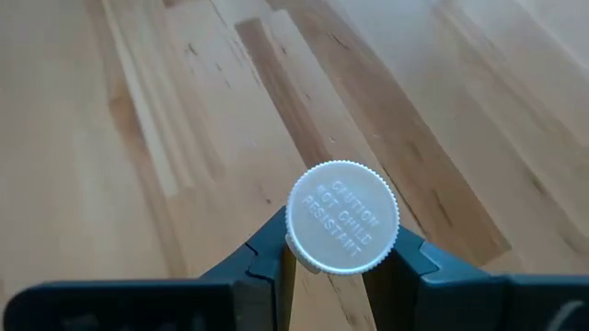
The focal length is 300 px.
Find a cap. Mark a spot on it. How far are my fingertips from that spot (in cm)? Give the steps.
Where the fingertips would meet: at (329, 216), depth ≈ 10.9 cm
Cap: at (342, 210), depth ≈ 6.9 cm
Ahead = object depth - fingertip depth = 6.9 - 10.9 = -4.0 cm
Right of the fingertips ≈ -0.1 cm
Down from the fingertips ≈ -0.8 cm
Distance = √(ahead² + right² + down²) = √((-4.0)² + (-0.1)² + (-0.8)²) = 4.1 cm
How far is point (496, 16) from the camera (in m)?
0.242
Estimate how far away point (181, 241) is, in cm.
17.3
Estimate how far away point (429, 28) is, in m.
0.235
